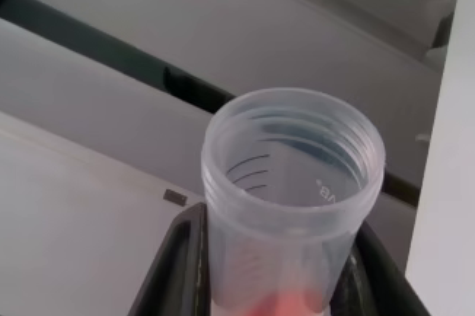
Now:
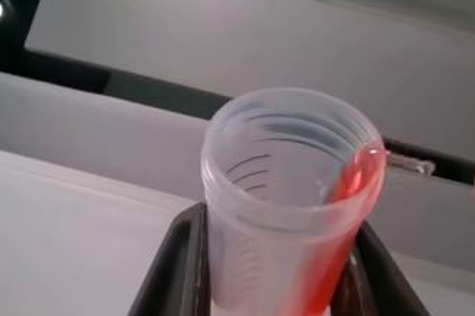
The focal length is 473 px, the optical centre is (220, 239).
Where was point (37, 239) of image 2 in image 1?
out of view
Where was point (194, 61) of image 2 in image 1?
[104, 2]
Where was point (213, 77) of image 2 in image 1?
[122, 23]
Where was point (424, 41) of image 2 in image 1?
[328, 33]
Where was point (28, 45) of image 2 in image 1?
out of view
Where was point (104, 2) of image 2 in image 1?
out of view
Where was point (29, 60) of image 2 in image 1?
out of view
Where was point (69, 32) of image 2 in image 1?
out of view
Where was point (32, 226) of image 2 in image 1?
out of view
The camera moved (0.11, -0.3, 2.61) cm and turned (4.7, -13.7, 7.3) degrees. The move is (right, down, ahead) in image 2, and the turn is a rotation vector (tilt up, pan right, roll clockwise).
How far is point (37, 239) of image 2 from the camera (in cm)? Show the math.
In image 1: out of view, so can't triangulate
Depth ≈ 95.6 cm
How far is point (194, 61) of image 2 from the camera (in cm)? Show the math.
In image 1: (104, 2)
Lens distortion: small
Corrected for the turn = (104, 2) rotated by (-4.7, 13.7, -7.3) degrees = (197, 64)
Shift in x = 197 - 194 = 3 px, too small to triangulate
Depth ≈ 152.0 cm
